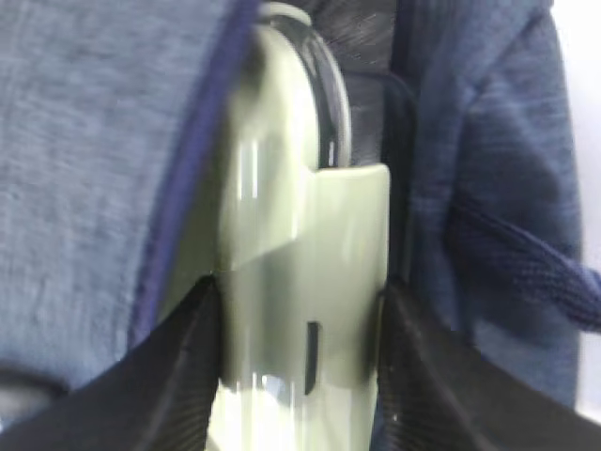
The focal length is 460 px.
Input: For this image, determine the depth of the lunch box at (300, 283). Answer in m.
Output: 0.093
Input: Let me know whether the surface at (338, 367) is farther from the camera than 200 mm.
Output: No
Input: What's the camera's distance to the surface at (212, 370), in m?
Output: 0.097
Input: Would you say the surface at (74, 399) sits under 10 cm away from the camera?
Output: Yes
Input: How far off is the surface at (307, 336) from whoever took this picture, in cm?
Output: 9.5
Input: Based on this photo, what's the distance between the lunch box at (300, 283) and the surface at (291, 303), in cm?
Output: 0.5
